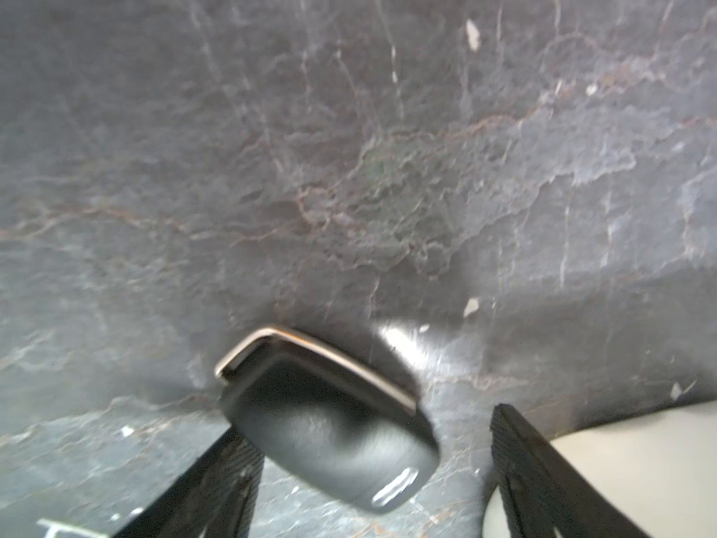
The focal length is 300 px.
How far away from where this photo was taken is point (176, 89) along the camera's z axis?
0.064 meters

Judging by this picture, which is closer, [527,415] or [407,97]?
[407,97]

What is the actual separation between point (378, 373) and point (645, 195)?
3.73 inches

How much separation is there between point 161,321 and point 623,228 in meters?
0.134

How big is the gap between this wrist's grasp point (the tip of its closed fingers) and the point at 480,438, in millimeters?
44

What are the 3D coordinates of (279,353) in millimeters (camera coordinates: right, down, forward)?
(-21, 21, 82)

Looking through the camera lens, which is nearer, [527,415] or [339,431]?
[339,431]

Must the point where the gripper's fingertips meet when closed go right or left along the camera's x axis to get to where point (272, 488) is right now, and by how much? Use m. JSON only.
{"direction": "left", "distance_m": 0.037}

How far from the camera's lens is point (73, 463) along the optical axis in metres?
0.097

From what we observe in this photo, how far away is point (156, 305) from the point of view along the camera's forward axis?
0.081 m

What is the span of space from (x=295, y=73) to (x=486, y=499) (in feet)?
0.531

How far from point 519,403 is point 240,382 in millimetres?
95

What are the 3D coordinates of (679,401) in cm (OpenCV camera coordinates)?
(13.5, 5.2, 11.9)

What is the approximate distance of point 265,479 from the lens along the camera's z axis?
0.109 metres

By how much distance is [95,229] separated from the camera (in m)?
0.073

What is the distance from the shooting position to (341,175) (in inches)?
2.88

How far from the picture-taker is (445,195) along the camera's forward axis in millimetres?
77

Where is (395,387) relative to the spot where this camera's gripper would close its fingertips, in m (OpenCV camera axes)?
(0.005, -0.012, 0.001)

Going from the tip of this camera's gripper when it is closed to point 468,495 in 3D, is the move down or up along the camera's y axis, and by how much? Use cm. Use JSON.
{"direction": "down", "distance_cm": 4.1}

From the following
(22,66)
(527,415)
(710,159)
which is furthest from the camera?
(527,415)

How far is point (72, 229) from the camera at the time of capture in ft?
0.238

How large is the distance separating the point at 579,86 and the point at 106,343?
0.136 metres

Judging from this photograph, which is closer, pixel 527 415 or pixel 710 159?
pixel 710 159

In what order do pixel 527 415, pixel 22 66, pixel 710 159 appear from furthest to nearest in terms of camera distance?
pixel 527 415
pixel 710 159
pixel 22 66

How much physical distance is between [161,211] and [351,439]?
7.3cm

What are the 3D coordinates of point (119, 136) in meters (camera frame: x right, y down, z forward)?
(-0.050, -0.026, 0.066)

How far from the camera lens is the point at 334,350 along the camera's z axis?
3.54 inches
